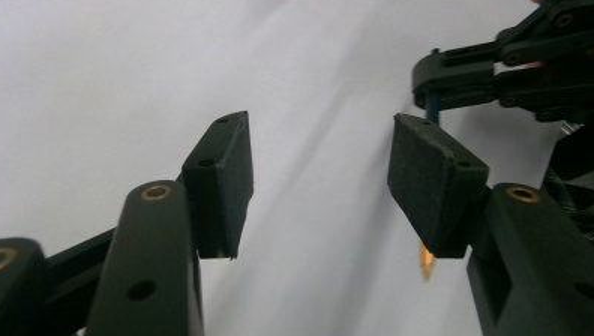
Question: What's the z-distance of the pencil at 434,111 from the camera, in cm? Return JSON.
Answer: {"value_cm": 17.5}

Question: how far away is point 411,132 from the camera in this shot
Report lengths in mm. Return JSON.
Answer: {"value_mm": 101}

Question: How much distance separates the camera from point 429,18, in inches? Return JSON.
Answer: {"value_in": 11.3}

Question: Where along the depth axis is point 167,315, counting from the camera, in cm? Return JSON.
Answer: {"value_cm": 4.8}

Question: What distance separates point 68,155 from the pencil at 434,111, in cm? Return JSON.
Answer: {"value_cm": 20.2}

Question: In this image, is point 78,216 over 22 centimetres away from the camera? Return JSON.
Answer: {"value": false}

